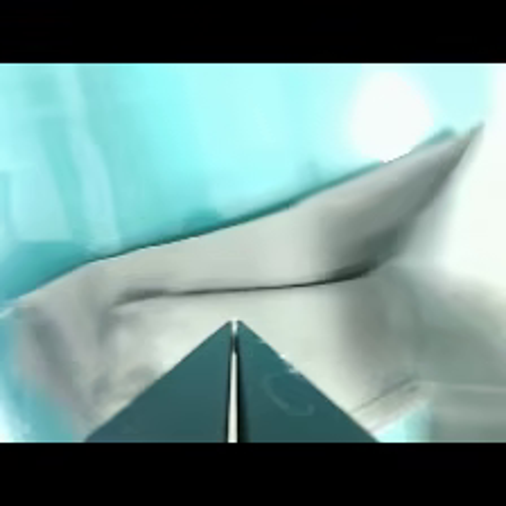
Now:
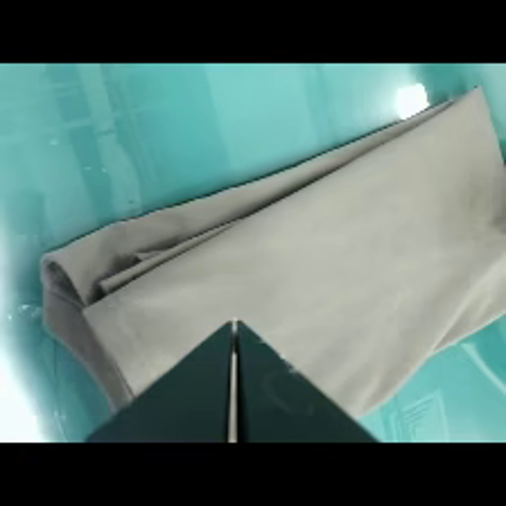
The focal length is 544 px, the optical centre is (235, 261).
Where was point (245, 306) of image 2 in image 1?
hidden
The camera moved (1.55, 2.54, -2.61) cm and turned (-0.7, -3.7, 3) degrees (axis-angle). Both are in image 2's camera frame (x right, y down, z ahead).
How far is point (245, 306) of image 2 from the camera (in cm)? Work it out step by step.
In image 1: hidden, so can't triangulate
Estimated depth ≈ 37.9 cm
